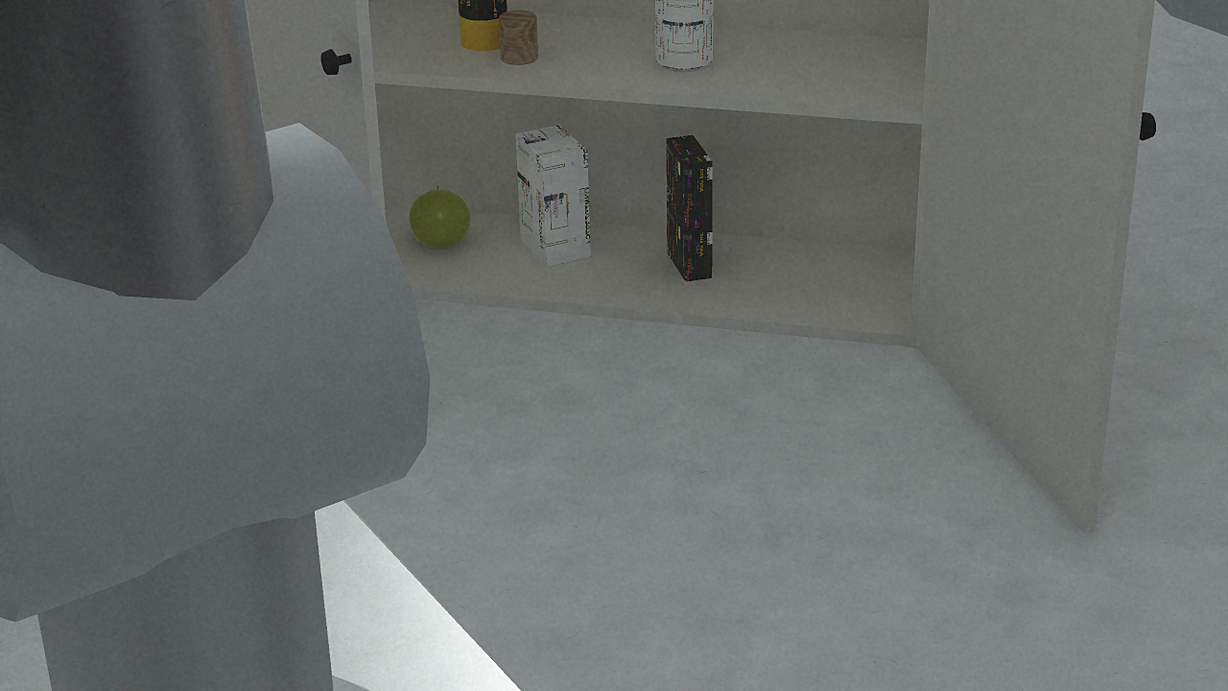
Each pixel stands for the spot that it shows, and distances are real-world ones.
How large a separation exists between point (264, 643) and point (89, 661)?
0.137 ft

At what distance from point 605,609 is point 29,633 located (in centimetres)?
146.3

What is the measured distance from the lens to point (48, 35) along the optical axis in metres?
0.432

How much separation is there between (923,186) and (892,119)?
0.091 metres

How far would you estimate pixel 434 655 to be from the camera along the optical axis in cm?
67.6

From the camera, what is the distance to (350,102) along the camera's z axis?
2267mm

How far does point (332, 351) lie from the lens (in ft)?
1.569

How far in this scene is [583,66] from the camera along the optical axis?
8.439 ft

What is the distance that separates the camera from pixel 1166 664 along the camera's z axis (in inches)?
80.22

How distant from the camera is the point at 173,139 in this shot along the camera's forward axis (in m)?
0.449

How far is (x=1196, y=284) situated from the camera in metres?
2.712

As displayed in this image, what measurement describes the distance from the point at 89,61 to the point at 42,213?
0.118ft

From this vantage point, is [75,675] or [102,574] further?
[75,675]

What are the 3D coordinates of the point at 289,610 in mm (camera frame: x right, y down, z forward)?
(-80, 65, 516)

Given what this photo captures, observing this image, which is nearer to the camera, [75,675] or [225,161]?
[225,161]

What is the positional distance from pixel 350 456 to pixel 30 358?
0.268 feet

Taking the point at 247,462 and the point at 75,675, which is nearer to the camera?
the point at 247,462

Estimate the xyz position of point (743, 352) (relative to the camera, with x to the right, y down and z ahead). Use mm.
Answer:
(158, 9, 2581)

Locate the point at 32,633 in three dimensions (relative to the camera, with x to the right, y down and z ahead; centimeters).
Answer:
(-19.1, 9.4, 69.1)

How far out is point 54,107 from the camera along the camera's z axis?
43.9 cm
